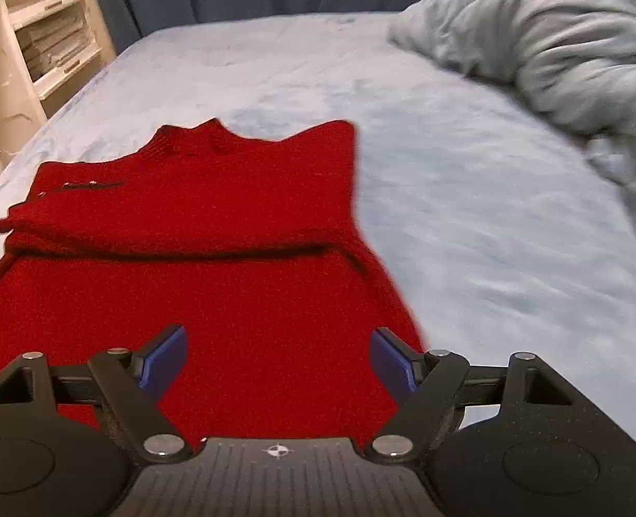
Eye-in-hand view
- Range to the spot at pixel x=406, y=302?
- 33.5 centimeters
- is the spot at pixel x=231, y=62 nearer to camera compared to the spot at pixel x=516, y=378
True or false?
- false
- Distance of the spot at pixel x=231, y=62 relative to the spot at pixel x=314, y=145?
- 52.1 centimeters
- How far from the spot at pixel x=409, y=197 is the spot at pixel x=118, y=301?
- 32.9 centimeters
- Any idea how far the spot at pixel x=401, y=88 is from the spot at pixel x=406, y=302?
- 48.1 centimeters
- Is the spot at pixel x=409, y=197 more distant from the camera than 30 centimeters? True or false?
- true
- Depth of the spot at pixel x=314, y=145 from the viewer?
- 44.0 centimeters
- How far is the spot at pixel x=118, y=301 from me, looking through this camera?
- 32.4 centimeters
